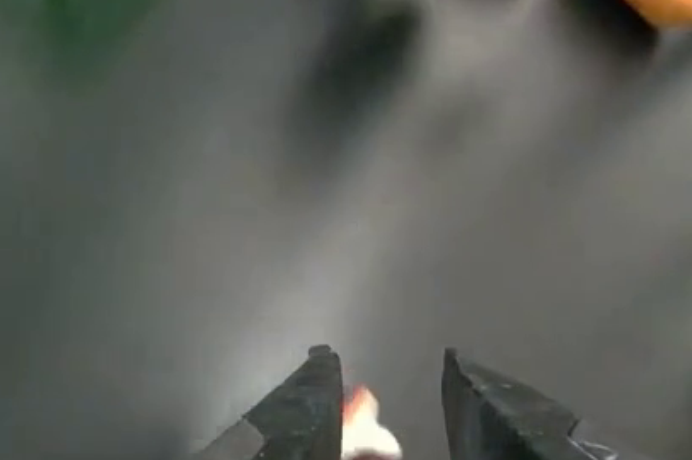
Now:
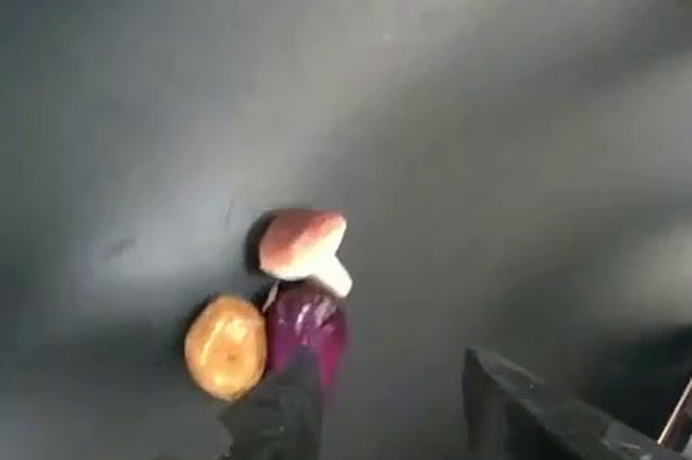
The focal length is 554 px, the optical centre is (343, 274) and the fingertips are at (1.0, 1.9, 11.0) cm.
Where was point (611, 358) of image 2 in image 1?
[687, 409]
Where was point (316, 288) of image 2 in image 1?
[369, 455]
